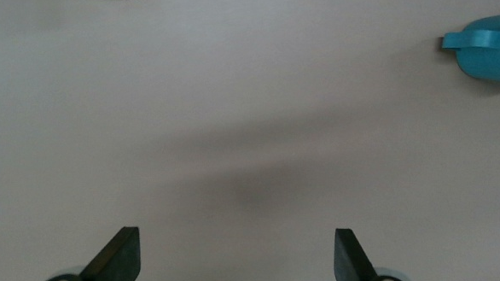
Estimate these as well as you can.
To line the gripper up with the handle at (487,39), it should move 0.24 m right and 0.12 m up.
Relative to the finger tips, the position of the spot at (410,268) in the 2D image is lower.
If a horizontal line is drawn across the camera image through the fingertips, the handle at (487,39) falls above it.
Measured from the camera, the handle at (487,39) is 0.33 m away.
